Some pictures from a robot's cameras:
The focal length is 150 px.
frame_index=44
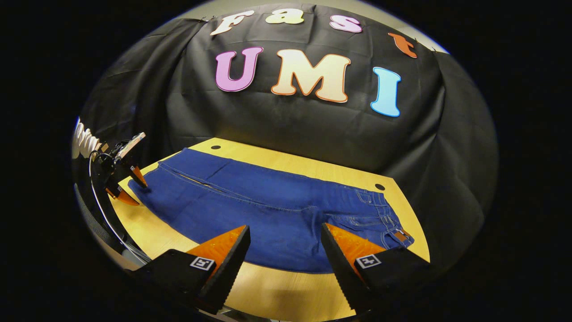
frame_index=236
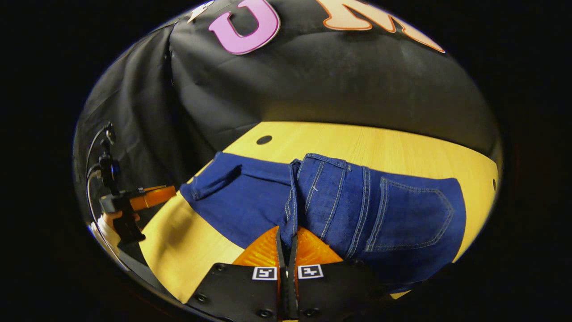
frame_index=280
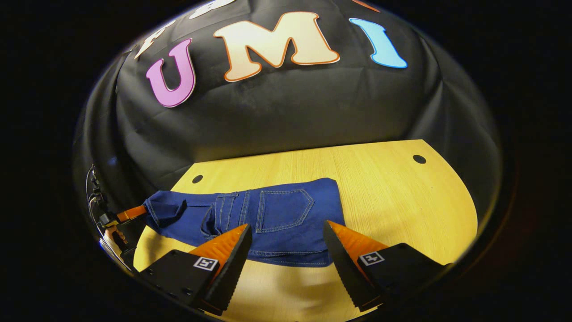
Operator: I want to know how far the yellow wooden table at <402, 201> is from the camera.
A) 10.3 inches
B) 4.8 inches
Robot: A
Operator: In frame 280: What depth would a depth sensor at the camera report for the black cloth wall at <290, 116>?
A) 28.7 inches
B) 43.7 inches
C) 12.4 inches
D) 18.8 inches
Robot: D
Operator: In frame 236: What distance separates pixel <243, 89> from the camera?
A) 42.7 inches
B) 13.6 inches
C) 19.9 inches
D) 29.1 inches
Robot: C
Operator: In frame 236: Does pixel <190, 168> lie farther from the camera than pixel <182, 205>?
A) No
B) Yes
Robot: B
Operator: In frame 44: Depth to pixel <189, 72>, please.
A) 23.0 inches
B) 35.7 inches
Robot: A
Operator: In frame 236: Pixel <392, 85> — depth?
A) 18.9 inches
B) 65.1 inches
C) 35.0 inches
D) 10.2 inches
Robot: D
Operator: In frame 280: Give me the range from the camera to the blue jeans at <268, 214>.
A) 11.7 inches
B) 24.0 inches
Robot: A
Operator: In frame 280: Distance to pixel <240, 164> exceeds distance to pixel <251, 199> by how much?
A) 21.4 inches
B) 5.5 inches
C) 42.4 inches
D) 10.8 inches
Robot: D
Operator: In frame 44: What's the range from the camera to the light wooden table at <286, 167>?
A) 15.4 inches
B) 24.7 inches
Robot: B
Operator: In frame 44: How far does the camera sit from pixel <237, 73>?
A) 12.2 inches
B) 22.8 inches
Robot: B
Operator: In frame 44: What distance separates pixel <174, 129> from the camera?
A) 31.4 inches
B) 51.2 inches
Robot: A
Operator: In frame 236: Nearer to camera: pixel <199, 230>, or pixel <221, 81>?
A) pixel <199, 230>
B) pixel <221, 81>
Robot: A
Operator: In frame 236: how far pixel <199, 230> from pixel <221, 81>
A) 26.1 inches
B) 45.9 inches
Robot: A
